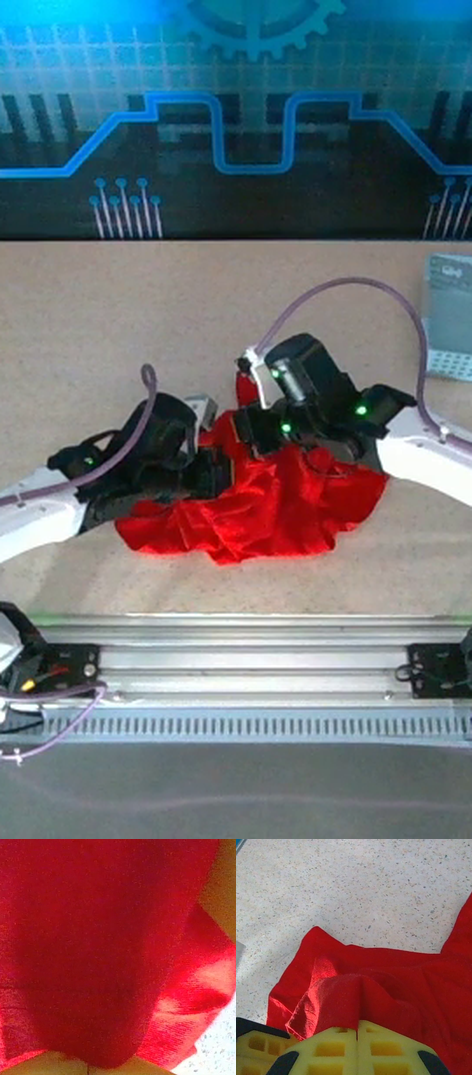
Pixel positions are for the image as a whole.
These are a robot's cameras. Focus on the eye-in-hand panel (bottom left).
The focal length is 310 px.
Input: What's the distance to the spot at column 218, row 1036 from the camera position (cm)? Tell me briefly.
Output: Looks like 30.7 centimetres.
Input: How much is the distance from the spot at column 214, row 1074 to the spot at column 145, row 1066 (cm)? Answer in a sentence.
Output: They're about 25.3 centimetres apart.
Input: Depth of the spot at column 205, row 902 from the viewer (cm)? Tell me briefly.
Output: Depth: 6.0 centimetres.
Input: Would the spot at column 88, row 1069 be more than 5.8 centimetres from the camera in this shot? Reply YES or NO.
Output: YES
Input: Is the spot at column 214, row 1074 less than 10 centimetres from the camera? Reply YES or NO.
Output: NO
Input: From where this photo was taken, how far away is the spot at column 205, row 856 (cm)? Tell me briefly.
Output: Depth: 5.5 centimetres.
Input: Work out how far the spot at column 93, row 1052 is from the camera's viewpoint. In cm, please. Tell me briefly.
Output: 8.0 centimetres.
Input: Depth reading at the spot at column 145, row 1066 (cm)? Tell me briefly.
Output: Roughly 7.6 centimetres from the viewpoint.
